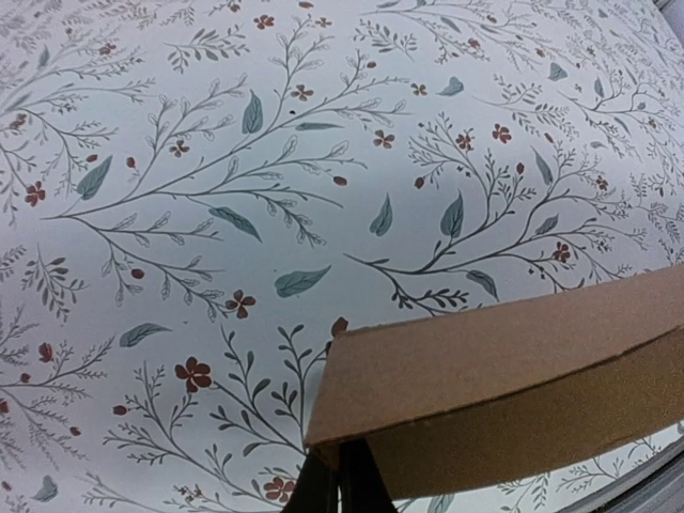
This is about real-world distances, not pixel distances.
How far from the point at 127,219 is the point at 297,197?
103mm

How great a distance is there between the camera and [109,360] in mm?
170

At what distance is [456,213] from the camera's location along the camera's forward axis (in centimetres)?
21.8

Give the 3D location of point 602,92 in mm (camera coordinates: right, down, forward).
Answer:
(268, -161, 279)

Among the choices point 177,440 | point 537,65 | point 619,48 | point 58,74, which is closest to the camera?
point 177,440

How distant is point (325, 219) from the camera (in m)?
0.206

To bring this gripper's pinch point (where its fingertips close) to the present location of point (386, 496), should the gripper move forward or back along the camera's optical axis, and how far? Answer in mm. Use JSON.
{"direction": "back", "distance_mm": 32}

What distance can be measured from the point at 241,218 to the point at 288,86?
3.86 inches

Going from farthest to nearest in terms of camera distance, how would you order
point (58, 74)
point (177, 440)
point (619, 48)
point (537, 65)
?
point (619, 48), point (537, 65), point (58, 74), point (177, 440)

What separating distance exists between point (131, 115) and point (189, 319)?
0.466ft

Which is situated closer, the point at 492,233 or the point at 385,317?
the point at 385,317

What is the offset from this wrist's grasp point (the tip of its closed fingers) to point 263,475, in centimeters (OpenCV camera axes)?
(-4.0, 6.7, 7.4)

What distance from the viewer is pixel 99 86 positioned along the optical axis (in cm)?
20.9

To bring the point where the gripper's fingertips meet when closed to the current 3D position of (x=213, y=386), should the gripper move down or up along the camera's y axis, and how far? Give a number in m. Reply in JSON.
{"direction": "down", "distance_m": 0.019}

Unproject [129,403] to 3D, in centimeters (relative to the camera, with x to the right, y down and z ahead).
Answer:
(-11.4, 8.4, 16.6)

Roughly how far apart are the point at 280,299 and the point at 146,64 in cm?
19.7

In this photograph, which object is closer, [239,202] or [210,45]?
[239,202]

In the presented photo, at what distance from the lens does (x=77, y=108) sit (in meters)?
0.203

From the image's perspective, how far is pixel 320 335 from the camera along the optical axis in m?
0.190

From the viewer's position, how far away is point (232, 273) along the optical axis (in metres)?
0.192

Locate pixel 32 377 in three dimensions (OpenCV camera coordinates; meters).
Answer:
(-0.186, 0.077, 0.158)

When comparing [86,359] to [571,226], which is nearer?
[86,359]

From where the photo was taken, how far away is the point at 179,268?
0.188 meters

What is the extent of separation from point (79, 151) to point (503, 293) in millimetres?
292

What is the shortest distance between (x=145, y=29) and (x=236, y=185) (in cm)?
16.9

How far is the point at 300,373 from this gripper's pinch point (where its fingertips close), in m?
0.094

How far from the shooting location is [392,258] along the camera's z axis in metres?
0.206
